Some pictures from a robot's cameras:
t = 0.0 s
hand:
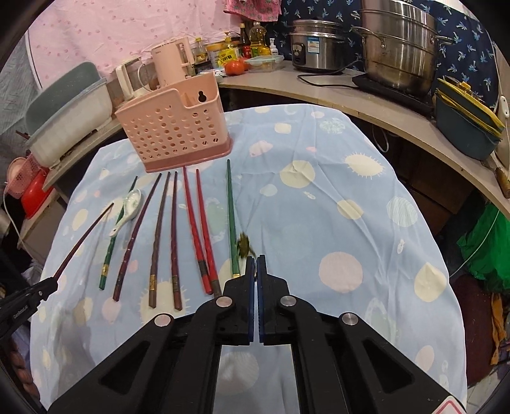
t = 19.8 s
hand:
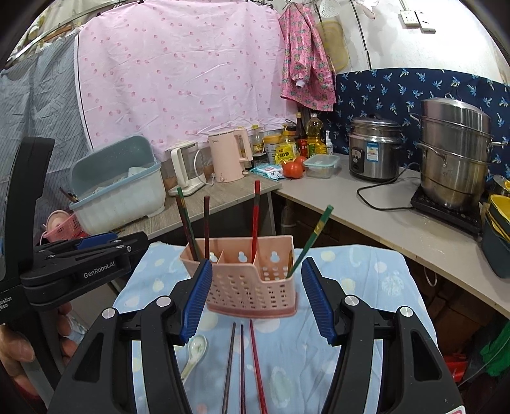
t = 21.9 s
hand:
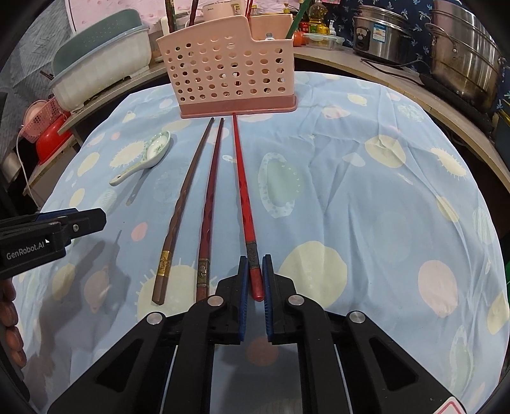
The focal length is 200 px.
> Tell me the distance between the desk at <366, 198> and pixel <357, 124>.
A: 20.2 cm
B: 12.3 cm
B: 12.3 cm
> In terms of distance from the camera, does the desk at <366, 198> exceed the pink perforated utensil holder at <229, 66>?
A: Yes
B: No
B: No
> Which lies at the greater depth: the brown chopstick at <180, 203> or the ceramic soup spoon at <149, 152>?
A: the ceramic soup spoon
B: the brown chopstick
A: the ceramic soup spoon
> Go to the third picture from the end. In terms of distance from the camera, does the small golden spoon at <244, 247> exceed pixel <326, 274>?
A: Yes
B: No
A: Yes
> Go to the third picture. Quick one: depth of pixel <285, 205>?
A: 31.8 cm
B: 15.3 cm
B: 15.3 cm
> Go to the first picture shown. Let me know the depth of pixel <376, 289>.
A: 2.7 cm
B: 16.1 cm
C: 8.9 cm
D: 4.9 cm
B: 16.1 cm
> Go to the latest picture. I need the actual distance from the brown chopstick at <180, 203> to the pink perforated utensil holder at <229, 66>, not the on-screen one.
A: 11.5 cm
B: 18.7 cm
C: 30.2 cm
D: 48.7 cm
B: 18.7 cm
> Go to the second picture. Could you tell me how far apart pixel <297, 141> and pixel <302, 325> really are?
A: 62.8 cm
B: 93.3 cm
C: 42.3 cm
B: 93.3 cm
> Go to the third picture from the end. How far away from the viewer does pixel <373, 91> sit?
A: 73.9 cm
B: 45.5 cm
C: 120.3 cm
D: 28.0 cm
B: 45.5 cm
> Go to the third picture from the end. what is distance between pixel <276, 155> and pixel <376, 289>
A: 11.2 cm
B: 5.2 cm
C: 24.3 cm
C: 24.3 cm
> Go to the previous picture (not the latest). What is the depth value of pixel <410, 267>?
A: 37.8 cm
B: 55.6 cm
A: 37.8 cm
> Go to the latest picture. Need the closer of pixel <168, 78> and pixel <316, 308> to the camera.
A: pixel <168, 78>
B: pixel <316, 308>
B: pixel <316, 308>
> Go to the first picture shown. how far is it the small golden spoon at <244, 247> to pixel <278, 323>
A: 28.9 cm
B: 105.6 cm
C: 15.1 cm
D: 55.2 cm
C: 15.1 cm
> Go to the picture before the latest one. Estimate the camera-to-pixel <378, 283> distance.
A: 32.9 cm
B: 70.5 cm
A: 32.9 cm
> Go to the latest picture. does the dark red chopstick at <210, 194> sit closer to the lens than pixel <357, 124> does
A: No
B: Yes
B: Yes
